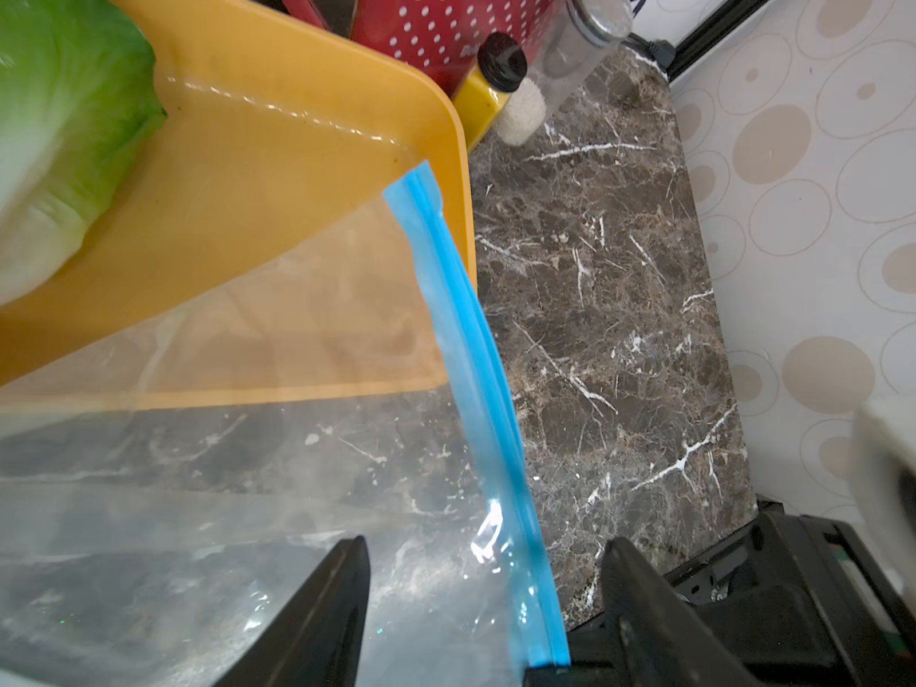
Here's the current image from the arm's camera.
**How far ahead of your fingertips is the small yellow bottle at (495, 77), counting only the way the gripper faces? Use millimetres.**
322 millimetres.

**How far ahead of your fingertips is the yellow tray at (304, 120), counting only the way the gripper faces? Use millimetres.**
314 millimetres.

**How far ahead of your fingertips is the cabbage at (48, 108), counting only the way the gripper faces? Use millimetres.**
158 millimetres.

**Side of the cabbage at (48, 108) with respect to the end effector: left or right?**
Left.

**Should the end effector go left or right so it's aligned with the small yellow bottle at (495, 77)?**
Right.

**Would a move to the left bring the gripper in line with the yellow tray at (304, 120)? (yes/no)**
Yes.

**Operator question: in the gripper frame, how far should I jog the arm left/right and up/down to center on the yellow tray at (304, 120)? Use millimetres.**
Left 152 millimetres / up 99 millimetres.

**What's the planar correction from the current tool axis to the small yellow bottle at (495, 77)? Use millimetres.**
Right 12 millimetres / up 129 millimetres.

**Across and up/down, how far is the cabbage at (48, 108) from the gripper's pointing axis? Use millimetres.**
Left 216 millimetres / up 99 millimetres.

